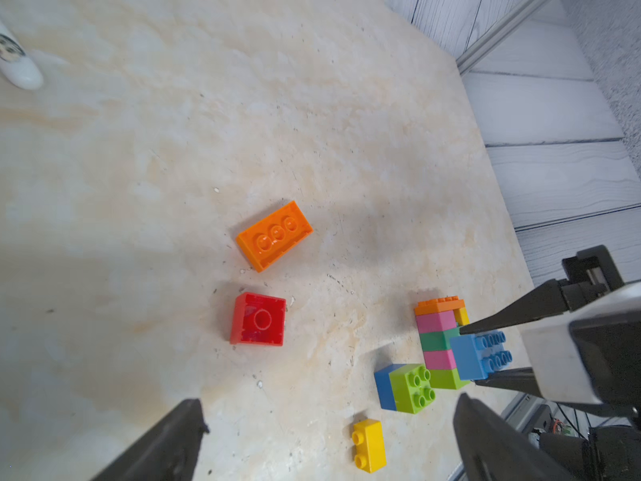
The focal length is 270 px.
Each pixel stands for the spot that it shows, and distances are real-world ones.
Next, the distance between pixel x=266, y=196 and pixel x=172, y=97.
Answer: 9.9 cm
Tell me if pixel x=266, y=196 is beyond 10 cm from the camera. (yes/no)
Answer: yes
Which is the more faraway one, pixel x=508, y=48 or pixel x=198, y=78?
Answer: pixel x=508, y=48
I'm wondering how far pixel x=376, y=23 is from pixel x=566, y=181.
Answer: 50.7 cm
I need to know: is pixel x=376, y=23 nearer the camera than pixel x=566, y=181 is? (yes/no)
Answer: yes
